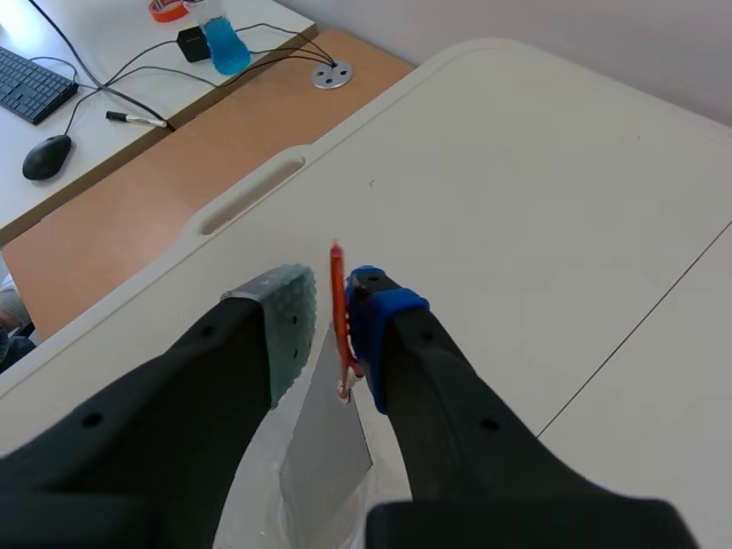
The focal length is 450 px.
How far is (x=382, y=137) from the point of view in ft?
1.210

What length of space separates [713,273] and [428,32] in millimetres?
560

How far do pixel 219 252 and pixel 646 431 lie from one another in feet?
0.976

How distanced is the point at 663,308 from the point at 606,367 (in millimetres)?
53

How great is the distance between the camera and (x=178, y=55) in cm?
86.1

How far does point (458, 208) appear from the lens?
32.2 cm

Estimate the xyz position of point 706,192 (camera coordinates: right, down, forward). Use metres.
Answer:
(0.222, -0.053, 0.294)

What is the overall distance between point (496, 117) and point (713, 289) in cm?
19.5

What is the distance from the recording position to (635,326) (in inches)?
10.20

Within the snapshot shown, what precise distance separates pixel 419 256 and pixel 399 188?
0.063m

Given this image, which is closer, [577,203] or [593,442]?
[593,442]

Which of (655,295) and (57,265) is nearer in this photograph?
(655,295)

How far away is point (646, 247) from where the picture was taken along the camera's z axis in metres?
0.282

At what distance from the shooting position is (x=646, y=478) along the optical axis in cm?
22.1

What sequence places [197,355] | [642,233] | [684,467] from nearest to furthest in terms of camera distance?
[197,355]
[684,467]
[642,233]

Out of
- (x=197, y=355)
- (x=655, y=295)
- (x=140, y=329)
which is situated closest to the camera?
(x=197, y=355)

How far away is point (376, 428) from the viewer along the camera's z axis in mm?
255

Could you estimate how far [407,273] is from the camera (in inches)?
11.94

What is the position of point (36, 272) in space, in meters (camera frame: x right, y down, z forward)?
(-0.498, 0.002, 0.654)

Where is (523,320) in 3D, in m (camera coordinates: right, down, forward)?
(0.092, 0.030, 0.273)

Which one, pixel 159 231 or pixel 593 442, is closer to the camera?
pixel 593 442

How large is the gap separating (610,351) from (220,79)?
78.8cm

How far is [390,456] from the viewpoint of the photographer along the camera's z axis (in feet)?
0.808
